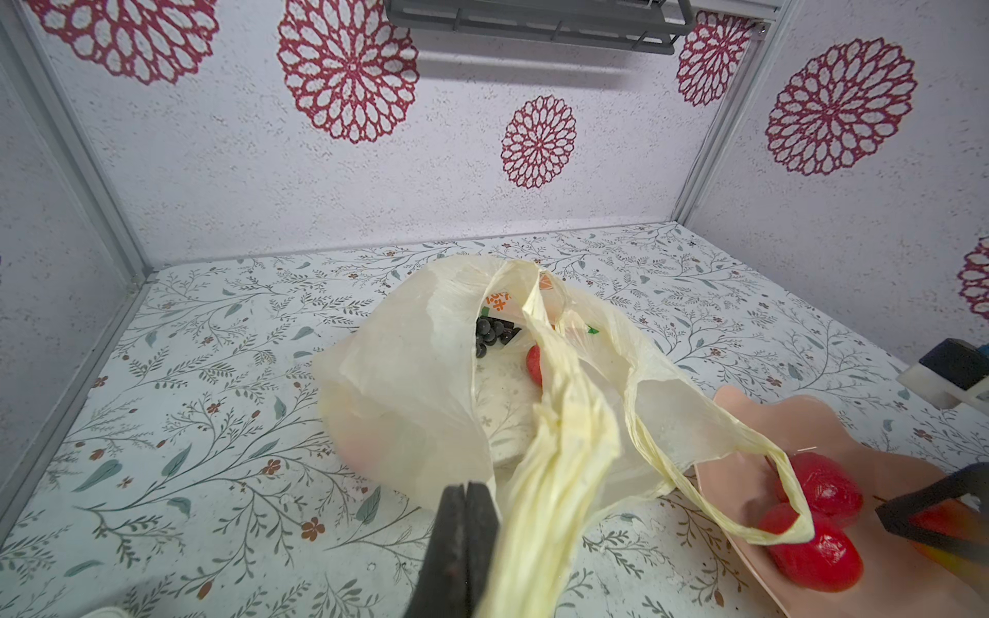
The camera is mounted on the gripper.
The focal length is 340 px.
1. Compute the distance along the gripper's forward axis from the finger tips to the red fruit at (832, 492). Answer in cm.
Ignoring sideways offset, the red fruit at (832, 492) is ahead of the fingertips along the gripper's axis by 14.5 cm.
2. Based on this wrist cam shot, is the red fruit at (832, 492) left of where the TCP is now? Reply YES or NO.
NO
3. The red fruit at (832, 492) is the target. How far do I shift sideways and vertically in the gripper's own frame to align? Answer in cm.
The alignment correction needed for the red fruit at (832, 492) in the tool frame is 33.1 cm right and 19.6 cm down.
